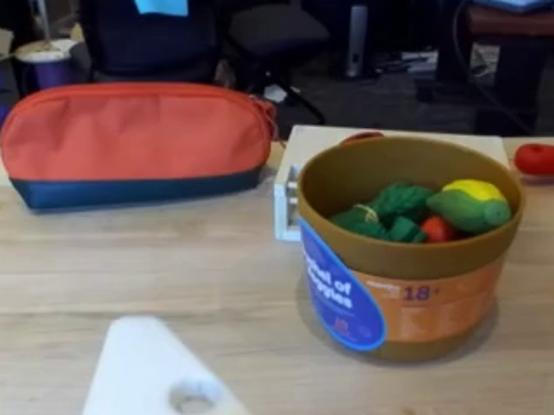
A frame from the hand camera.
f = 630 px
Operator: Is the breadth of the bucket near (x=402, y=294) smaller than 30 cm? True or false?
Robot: True
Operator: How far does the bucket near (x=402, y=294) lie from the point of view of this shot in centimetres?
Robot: 35.8 cm
